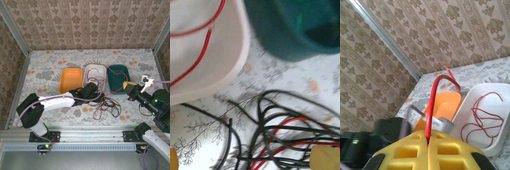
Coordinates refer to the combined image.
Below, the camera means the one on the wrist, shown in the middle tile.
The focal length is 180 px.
Q: I need to line up with the green tray @ (276, 28). How far sideways?
A: Right by 32 millimetres
Q: I need to line up with the white tray @ (241, 51). How far sideways?
A: Left by 1 millimetre
Q: In the tool frame, what's the up-or-down component of the offset to the white tray @ (241, 51) from the tool axis?
A: Up by 39 millimetres
